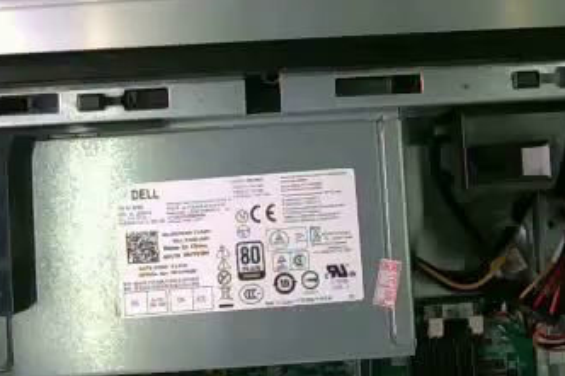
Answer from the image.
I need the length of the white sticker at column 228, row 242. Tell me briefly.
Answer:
Tip to tip, the white sticker at column 228, row 242 measures about 7.7 centimeters.
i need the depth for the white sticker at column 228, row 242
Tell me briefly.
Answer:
Measured from the camera, the white sticker at column 228, row 242 is 21.5 centimeters away.
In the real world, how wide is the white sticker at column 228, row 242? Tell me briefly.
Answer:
The white sticker at column 228, row 242 has a width of 4.2 centimeters.
